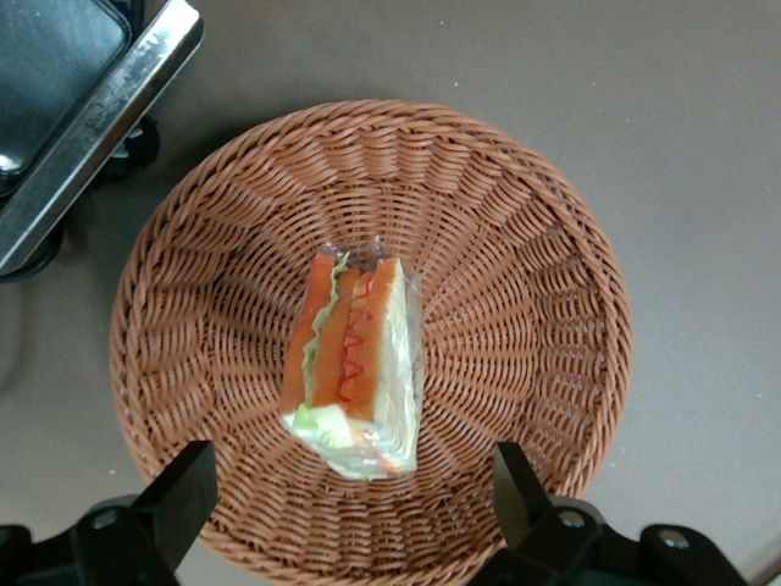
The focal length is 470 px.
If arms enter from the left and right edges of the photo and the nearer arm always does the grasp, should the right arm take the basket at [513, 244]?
yes

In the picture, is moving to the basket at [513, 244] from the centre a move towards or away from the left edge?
away from

